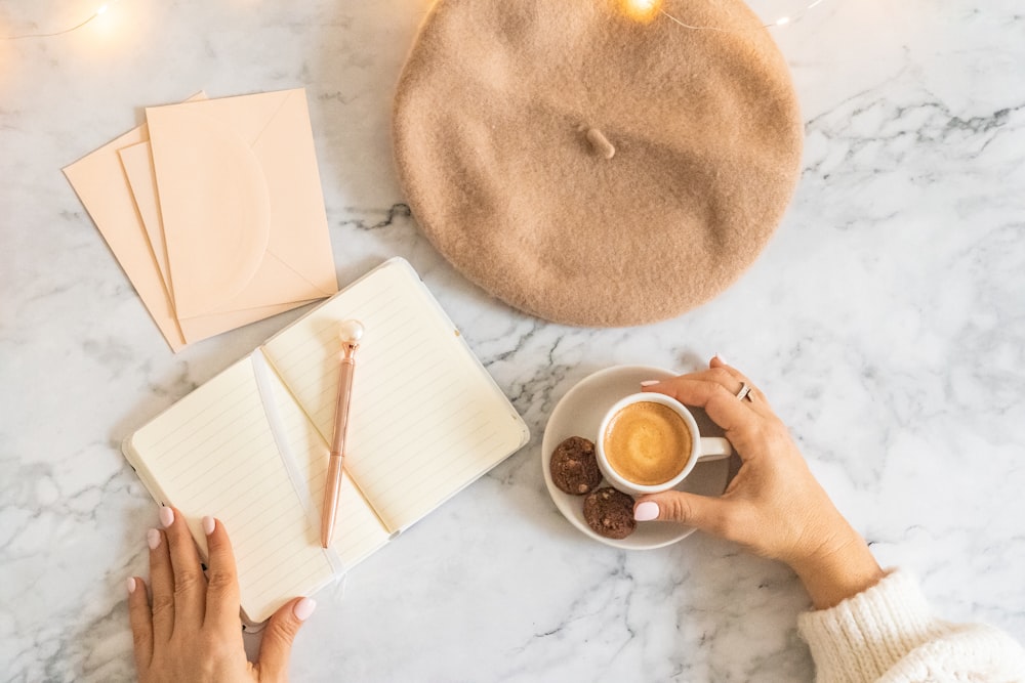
Prompt: What's the depth of the peach envelope at column 240, row 204 in this frame, in cm?
Response: Approx. 81.1 cm

Prompt: Find the depth of the rose gold pen. (Unit: cm)
Response: Approx. 78.3 cm

Prompt: In this picture, how far from the camera is pixel column 590, row 162, in cm?
Response: Approx. 81.1 cm

